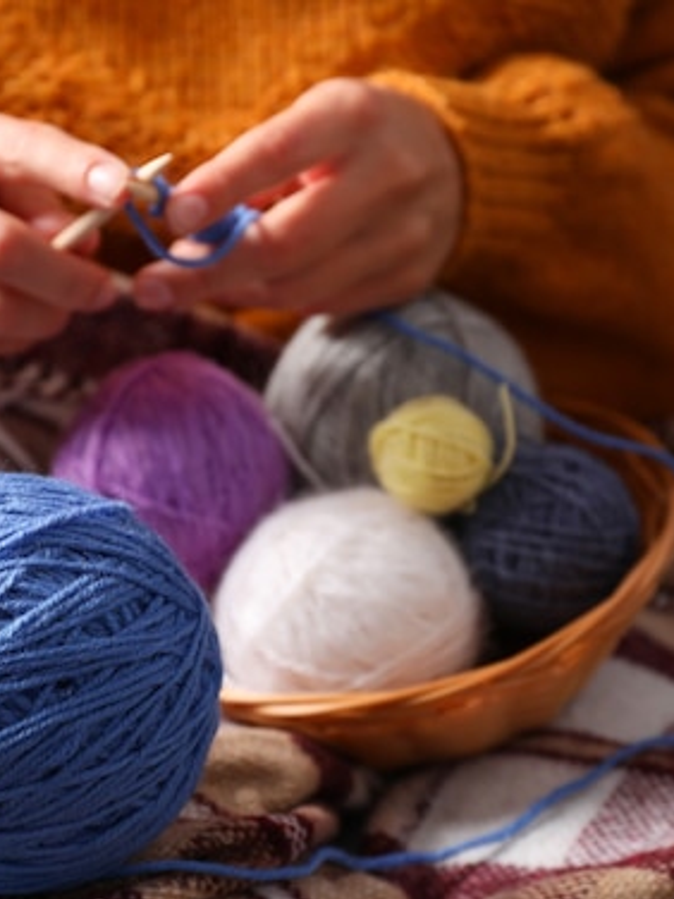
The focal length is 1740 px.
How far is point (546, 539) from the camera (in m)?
0.792
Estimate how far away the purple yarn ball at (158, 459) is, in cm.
81.2
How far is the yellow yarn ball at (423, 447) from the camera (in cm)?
79.0
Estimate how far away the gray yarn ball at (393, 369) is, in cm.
83.1
